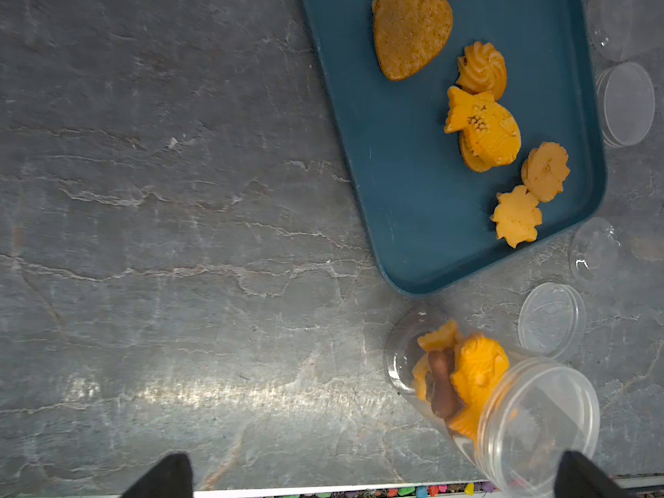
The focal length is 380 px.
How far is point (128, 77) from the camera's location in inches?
8.39

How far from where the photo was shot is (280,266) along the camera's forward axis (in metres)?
0.24

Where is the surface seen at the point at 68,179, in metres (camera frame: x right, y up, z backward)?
(-0.134, 0.033, -0.209)

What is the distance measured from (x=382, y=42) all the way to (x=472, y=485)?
33.7 cm

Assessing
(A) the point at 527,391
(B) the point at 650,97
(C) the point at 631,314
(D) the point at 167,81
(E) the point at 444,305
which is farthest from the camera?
(C) the point at 631,314

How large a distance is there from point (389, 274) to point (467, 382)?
8.4cm

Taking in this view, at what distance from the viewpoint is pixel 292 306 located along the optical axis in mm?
246

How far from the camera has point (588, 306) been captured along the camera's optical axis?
0.32m

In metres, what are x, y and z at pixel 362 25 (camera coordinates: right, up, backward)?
(0.020, 0.131, -0.243)

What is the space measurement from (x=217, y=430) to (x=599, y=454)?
35.5cm

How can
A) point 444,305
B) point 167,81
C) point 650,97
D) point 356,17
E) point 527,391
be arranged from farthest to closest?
point 650,97 > point 444,305 > point 356,17 > point 167,81 > point 527,391

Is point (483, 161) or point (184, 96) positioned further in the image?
point (483, 161)

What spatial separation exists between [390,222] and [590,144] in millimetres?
192

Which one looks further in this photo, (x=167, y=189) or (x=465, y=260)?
(x=465, y=260)

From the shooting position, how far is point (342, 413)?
26.2cm

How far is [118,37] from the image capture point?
21.1 cm

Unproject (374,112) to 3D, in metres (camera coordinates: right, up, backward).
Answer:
(0.029, 0.083, -0.250)

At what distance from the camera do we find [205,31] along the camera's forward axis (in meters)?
0.22

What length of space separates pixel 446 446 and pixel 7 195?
1.027 feet

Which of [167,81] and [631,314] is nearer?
[167,81]

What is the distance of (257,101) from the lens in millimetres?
232

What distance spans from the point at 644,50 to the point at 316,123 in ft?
0.92

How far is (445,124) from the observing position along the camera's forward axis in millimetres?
255
